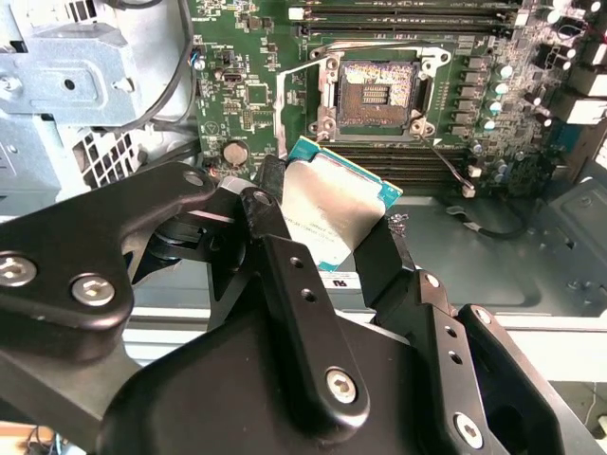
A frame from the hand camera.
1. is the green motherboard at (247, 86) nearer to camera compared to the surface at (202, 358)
No
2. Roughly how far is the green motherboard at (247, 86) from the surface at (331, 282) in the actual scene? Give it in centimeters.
16.3 cm
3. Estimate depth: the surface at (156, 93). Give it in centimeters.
I'd say 30.7 cm.
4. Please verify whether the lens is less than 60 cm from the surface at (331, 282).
Yes
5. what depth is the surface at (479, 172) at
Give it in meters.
Around 0.308 m.
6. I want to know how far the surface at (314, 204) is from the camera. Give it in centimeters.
Depth: 14.2 cm.
